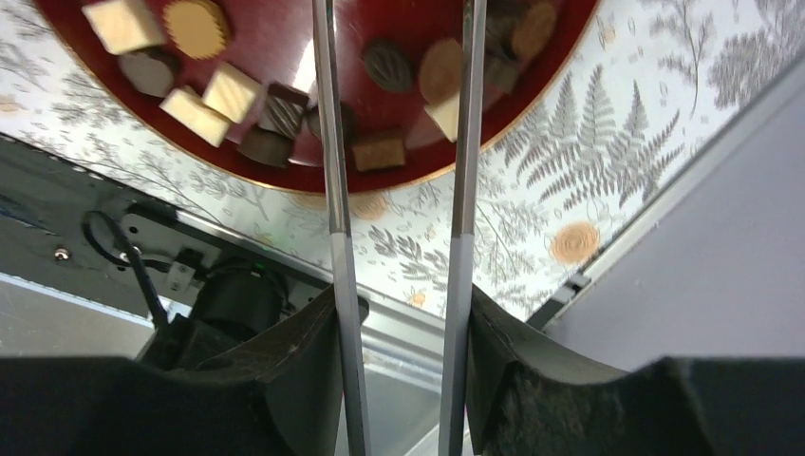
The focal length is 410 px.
(1) If you stood opposite the camera facing the lens, which side is the red plate at (270, 49) on, right or left?
Solution: right
(2) Panning which way, right or left, would be a mistake if you want the red plate at (270, 49) centred in the shot?
Solution: right
